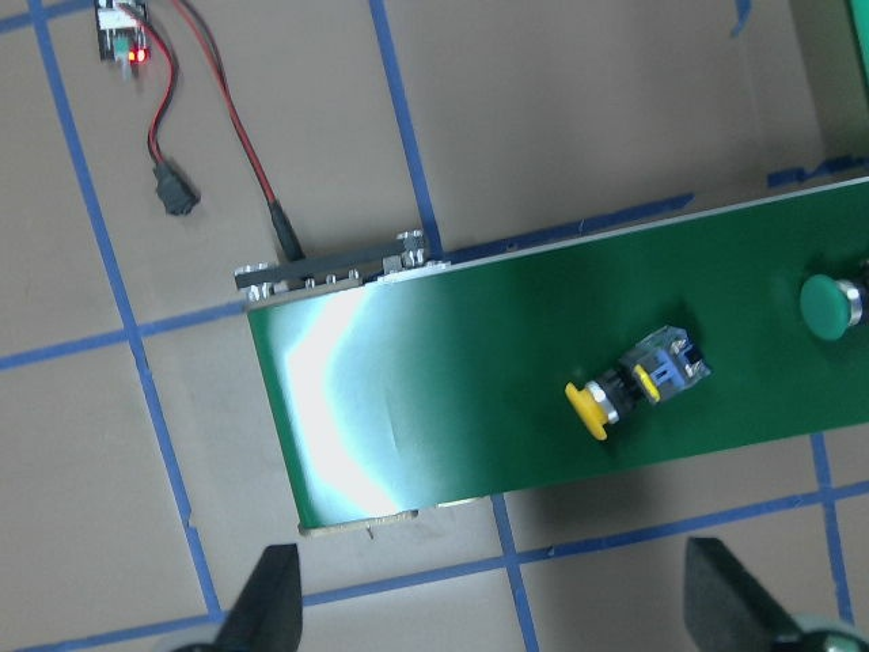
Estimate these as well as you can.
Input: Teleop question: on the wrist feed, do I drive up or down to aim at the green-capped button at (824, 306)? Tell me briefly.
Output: Up from the camera's view.
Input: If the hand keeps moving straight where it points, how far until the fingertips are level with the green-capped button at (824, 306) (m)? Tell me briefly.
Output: The green-capped button at (824, 306) is 0.216 meters ahead.
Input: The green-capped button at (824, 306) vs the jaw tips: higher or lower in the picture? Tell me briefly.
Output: The green-capped button at (824, 306) is higher in the picture.
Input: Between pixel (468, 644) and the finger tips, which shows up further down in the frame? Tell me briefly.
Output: Pixel (468, 644) is further down in the frame.
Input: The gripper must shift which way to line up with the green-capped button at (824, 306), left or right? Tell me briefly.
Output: For the green-capped button at (824, 306), it's right.
